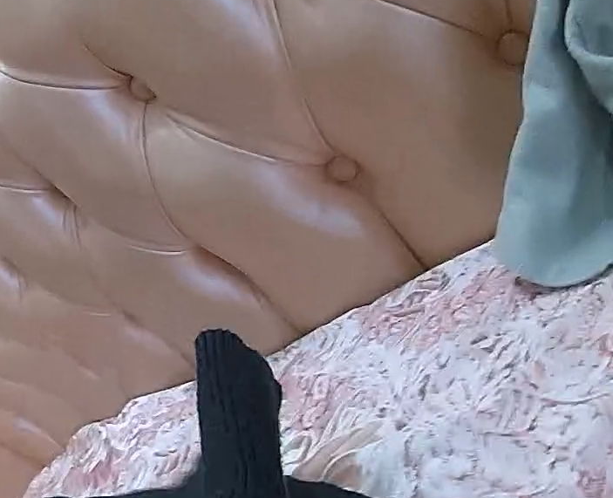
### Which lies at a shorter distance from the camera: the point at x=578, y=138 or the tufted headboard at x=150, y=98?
The point at x=578, y=138.

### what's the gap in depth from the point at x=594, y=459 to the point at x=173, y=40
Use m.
About 0.165 meters.

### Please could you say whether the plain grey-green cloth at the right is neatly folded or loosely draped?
Loosely draped

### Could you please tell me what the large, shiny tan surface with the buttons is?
It appears to be a padded, button-tufted headboard or similar upholstered back.

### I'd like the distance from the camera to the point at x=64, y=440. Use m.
About 0.730 meters.

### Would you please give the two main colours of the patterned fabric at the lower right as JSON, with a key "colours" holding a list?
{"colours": ["pink", "white"]}

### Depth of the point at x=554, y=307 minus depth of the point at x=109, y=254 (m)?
About -0.224 meters.

